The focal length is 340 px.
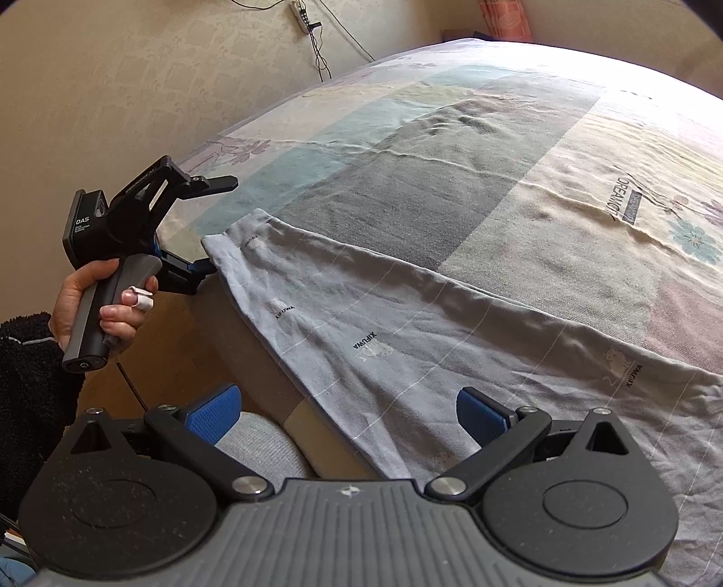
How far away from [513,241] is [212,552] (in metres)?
0.288

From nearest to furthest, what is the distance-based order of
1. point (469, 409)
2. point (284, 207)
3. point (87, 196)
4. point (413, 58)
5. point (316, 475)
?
point (469, 409) < point (316, 475) < point (87, 196) < point (284, 207) < point (413, 58)

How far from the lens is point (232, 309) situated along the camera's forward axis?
1.041 ft

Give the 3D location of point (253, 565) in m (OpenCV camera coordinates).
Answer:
(-0.014, 0.037, 0.037)

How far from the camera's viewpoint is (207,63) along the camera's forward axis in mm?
1115

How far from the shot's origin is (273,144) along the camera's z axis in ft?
2.049

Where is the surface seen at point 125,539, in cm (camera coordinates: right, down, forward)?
(-3.6, 3.6, 3.5)

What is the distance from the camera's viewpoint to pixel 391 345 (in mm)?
231

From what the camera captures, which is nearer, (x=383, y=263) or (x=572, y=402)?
(x=572, y=402)

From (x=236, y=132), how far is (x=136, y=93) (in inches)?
29.49

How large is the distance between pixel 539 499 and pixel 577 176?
1.235 feet

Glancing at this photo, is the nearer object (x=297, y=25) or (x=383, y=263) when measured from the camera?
(x=383, y=263)

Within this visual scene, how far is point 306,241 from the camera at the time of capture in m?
0.330

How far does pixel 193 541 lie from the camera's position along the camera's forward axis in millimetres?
39

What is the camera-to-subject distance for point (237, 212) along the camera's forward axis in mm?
458

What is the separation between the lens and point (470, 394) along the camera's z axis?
0.393ft

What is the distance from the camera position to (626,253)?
0.707 ft

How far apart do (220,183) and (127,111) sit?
4.376 feet

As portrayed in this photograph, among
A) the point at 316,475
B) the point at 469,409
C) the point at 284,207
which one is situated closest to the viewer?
the point at 469,409

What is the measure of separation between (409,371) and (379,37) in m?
2.196

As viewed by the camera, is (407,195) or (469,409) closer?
(469,409)

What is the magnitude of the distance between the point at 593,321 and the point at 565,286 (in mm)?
37

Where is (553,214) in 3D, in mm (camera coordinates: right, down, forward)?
(191, -90, 267)
